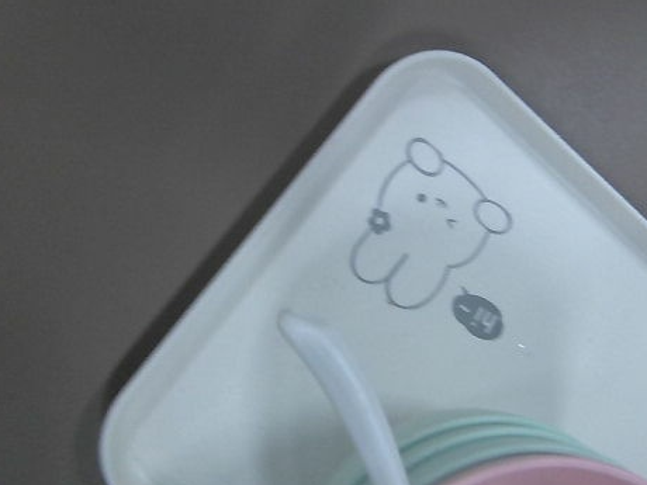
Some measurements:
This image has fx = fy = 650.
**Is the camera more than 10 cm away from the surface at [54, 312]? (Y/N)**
Y

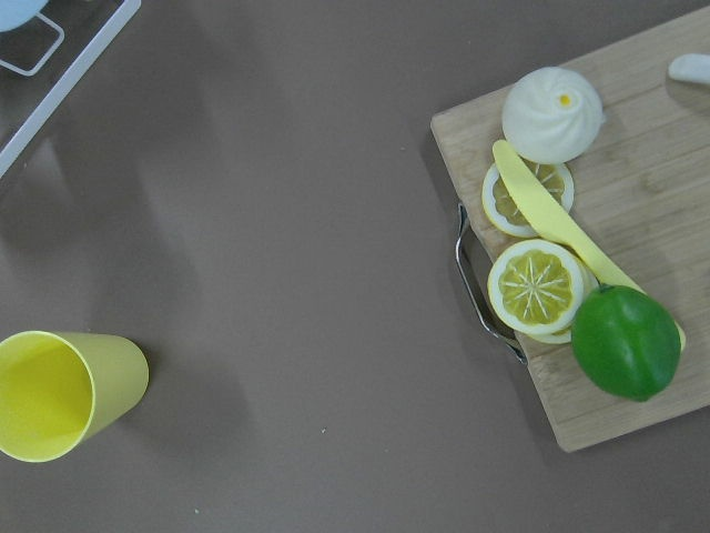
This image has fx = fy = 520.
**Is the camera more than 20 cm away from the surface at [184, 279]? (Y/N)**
Y

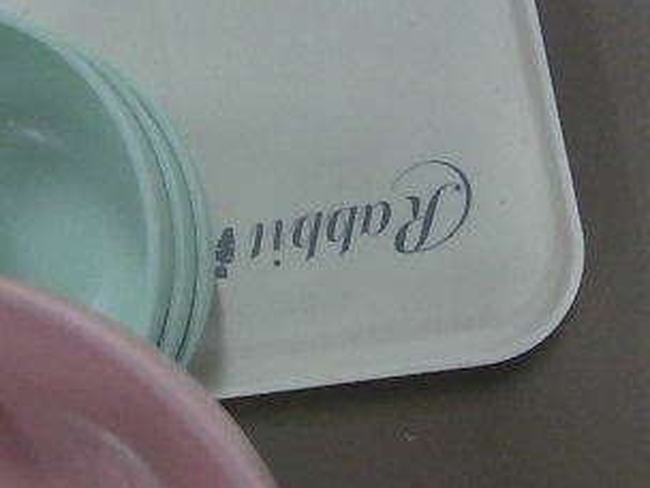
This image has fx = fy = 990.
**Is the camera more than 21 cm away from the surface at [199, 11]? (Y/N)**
Y

